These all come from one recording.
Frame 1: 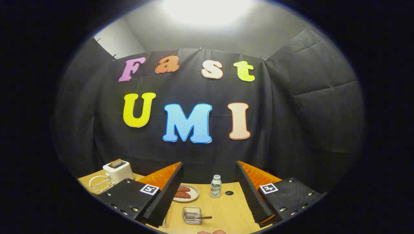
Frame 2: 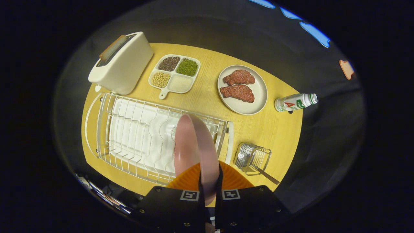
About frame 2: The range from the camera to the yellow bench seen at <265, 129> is 0.384 m.
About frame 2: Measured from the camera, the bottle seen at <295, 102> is 0.280 m away.
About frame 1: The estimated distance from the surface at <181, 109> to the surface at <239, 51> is 0.915 m.
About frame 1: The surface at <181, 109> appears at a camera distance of 0.703 m.
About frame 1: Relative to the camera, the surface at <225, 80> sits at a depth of 0.768 m.
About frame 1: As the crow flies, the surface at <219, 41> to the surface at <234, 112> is 0.958 m.
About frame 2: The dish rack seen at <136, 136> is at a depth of 0.285 m.
